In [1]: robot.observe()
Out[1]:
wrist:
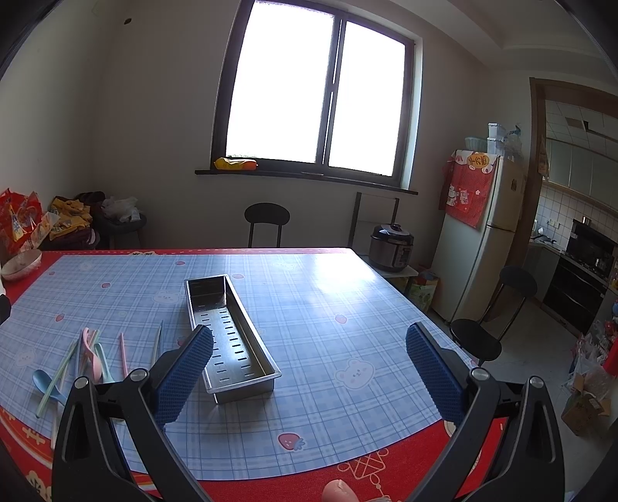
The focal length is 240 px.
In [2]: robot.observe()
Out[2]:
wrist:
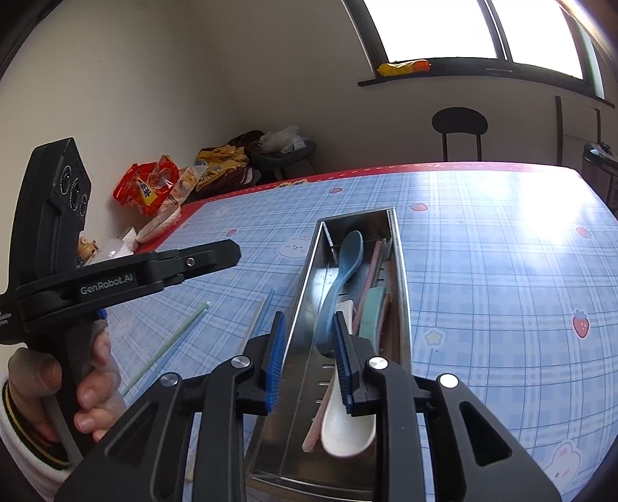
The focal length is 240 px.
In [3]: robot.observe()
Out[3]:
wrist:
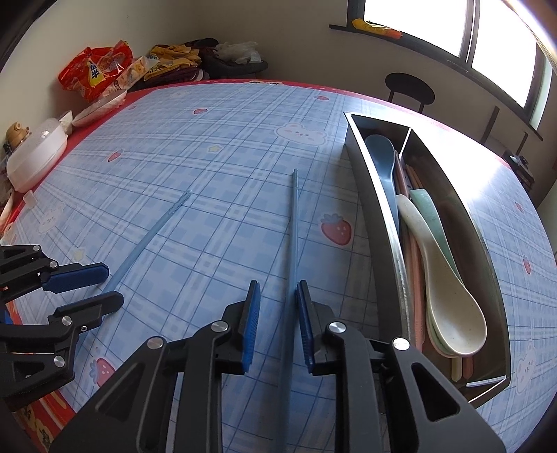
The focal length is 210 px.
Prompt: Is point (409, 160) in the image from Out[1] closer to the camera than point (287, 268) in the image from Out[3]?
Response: No

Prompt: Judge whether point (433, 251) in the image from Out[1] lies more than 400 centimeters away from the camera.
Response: No

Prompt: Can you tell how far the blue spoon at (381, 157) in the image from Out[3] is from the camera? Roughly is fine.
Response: 20 centimeters

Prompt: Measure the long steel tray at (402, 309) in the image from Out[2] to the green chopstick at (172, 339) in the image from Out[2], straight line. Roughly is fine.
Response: 29 centimeters

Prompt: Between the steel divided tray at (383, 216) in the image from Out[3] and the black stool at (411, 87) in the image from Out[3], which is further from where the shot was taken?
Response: The black stool

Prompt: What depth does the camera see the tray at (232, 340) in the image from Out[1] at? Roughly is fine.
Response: 37 centimeters

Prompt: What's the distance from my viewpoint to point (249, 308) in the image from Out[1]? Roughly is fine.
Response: 46 centimeters

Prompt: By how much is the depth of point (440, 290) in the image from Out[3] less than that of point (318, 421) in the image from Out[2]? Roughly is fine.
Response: 4 centimeters

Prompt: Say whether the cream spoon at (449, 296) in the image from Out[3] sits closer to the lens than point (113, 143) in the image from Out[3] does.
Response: Yes

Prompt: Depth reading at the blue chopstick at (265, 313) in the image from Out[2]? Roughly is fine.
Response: 26 centimeters

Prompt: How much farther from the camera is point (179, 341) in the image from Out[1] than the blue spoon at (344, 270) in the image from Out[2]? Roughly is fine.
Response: 9 centimeters

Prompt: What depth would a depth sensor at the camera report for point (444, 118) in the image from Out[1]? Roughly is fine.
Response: 148 centimeters

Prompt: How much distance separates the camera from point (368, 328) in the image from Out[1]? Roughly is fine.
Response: 44 centimeters

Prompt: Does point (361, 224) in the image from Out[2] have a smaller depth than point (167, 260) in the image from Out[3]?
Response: No

